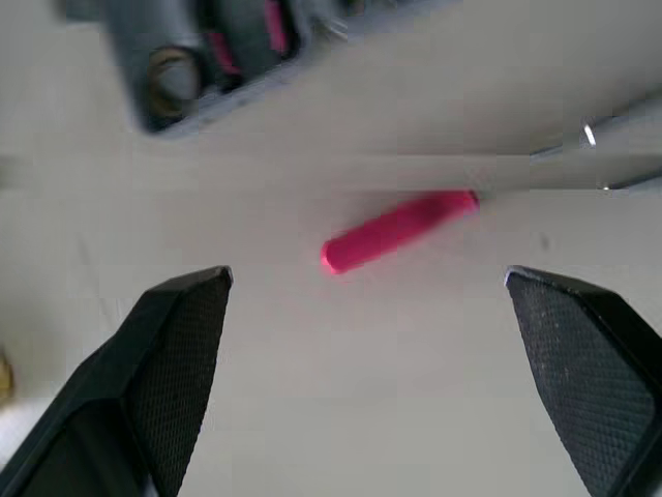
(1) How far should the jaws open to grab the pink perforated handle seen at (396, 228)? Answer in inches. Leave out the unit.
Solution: 0.8
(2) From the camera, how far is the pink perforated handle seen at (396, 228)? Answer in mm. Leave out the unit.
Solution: 221
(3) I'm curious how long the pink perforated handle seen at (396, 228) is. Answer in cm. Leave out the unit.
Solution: 9.0
